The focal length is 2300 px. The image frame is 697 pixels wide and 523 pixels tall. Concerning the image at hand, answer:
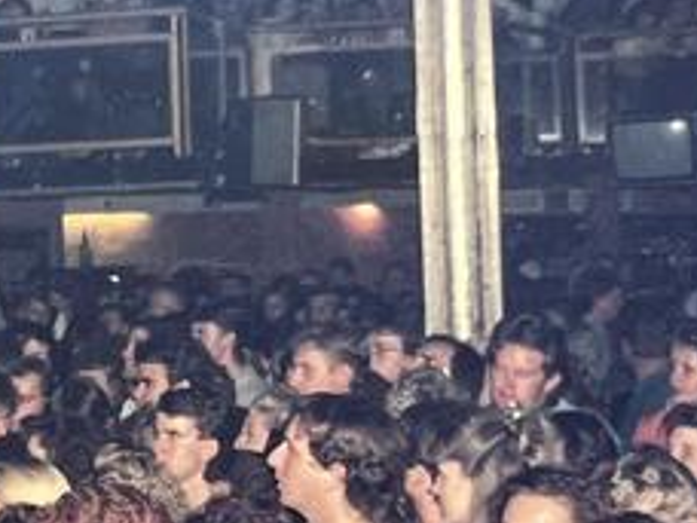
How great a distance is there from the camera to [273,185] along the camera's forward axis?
12626 mm

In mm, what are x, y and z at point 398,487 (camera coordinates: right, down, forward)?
(123, 552, 5631)

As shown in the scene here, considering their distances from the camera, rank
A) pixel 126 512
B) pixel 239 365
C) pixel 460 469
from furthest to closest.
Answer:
pixel 239 365 > pixel 460 469 > pixel 126 512

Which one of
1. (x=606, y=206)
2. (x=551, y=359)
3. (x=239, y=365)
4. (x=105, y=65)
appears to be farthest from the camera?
(x=606, y=206)

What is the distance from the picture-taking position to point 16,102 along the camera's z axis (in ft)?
41.4

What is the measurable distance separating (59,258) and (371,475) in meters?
9.74

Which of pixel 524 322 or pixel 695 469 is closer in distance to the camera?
pixel 695 469

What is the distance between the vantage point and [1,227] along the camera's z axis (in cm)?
1487

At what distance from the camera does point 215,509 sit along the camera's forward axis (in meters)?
4.79

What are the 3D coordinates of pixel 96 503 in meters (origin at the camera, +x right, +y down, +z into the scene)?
(-0.49, 0.47, 4.41)

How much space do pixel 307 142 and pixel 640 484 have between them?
7546 mm

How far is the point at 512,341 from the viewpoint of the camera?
7.69m

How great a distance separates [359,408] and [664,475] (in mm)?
837

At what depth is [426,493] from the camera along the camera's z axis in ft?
19.5

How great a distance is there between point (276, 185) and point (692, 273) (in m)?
2.35

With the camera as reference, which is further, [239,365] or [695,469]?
[239,365]

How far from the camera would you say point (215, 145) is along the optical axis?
42.0 feet

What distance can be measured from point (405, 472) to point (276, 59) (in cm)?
748

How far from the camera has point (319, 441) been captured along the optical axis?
5624mm

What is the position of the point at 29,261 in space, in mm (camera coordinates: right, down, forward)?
(-2071, -3, 14856)

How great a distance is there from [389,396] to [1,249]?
7966mm

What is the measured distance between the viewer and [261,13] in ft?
44.9

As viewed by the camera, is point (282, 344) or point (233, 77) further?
point (233, 77)
